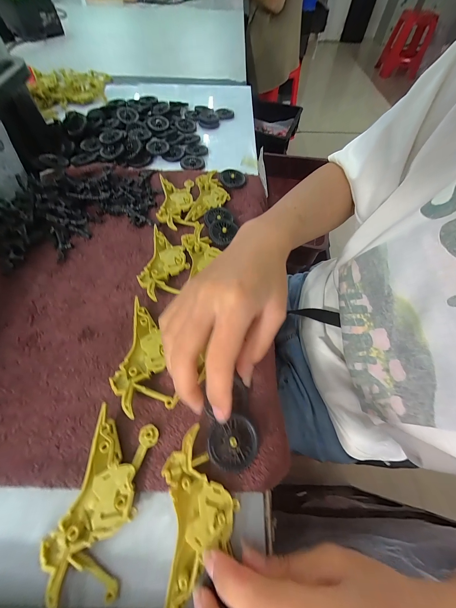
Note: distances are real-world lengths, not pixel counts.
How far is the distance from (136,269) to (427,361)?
0.299 meters

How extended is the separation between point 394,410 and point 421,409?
0.92 inches

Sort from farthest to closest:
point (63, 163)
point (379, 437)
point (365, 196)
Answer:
point (63, 163), point (379, 437), point (365, 196)

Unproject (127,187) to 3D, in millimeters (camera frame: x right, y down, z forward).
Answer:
(-139, -161, 320)

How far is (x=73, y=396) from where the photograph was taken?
19.7 centimetres

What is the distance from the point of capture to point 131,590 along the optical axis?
0.476ft

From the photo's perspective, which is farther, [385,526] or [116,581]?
[385,526]

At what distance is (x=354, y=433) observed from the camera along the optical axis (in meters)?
0.290

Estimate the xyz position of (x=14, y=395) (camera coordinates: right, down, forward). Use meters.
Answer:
(-0.180, 0.077, 0.196)

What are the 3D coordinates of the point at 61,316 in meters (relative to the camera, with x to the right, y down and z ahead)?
(-0.169, 0.013, 0.235)

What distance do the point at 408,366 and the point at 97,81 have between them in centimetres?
81.1

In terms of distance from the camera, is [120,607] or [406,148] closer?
[120,607]

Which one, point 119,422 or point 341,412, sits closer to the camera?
point 119,422

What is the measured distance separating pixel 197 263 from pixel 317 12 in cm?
236.7

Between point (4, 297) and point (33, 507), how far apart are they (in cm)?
19.6

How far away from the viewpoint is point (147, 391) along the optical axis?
194 mm

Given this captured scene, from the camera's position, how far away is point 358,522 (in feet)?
1.065

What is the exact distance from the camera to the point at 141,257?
0.269 meters

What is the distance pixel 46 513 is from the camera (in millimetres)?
161

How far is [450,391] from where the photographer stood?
0.188 meters

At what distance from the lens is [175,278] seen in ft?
0.841

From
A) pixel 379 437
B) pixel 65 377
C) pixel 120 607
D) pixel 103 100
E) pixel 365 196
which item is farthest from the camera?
pixel 103 100

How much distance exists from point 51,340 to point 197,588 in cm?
21.7
